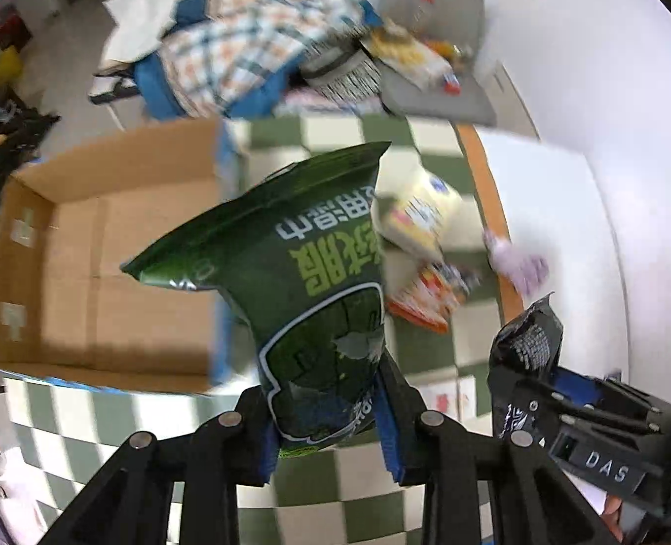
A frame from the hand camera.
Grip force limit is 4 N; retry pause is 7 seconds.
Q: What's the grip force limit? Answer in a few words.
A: 4 N
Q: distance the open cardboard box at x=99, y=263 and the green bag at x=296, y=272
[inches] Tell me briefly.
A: roughly 15.6 inches
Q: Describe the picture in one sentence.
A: A black gripper holds a green snack bag over a green-and-white checkered tablecloth, with an open cardboard box to the left and smaller packages to the right.
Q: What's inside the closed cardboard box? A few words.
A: The box is open and looks empty.
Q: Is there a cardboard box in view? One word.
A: Yes
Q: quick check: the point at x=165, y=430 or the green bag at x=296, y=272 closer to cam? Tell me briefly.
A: The green bag at x=296, y=272, I think.
